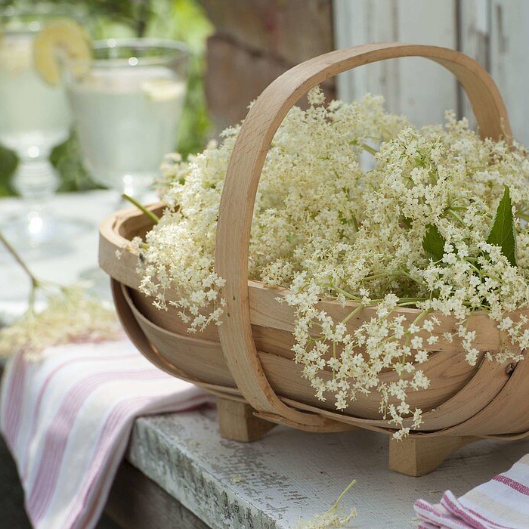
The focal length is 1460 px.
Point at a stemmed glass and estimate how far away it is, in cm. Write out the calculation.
Position in the image: (26, 126)
Edge pixels: (13, 11), (43, 251)
Size in the image = √((43 - 13)² + (251 - 11)²) = 242 px
Physical size ≈ 20.6 cm
Distance from the camera = focal length · physical size / size in the image = 1460 · 20.6 / 242 = 124.3 cm
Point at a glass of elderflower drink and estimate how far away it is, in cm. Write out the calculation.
Position in the image: (128, 109)
Edge pixels: (117, 188), (139, 38)
Size in the image = √((139 - 117)² + (188 - 38)²) = 152 px
Physical size ≈ 12.0 cm
Distance from the camera = focal length · physical size / size in the image = 1460 · 12.0 / 152 = 115.3 cm
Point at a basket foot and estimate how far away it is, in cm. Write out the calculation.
Position in the image: (422, 453)
Edge pixels: (389, 461), (477, 439)
Size in the image = √((477 - 389)² + (461 - 439)²) = 91 px
Physical size ≈ 5.1 cm
Distance from the camera = focal length · physical size / size in the image = 1460 · 5.1 / 91 = 81.8 cm
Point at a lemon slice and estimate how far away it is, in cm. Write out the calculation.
Position in the image: (62, 47)
Edge pixels: (42, 78), (78, 24)
Size in the image = √((78 - 42)² + (78 - 24)²) = 65 px
Physical size ≈ 5.3 cm
Distance from the camera = focal length · physical size / size in the image = 1460 · 5.3 / 65 = 119.0 cm
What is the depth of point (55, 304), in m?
1.045
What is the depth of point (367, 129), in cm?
83.1
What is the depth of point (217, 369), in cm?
81.7
